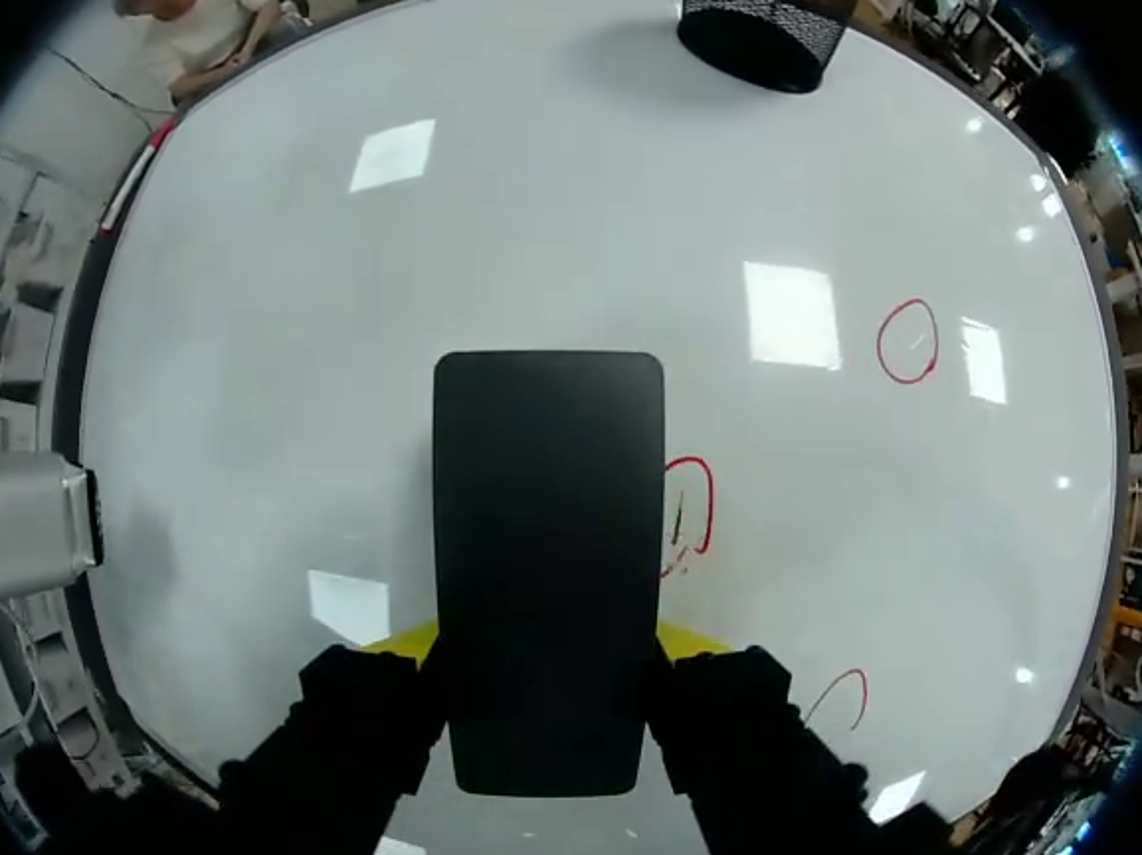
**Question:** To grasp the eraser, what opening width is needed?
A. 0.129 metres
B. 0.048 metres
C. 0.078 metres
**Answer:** B

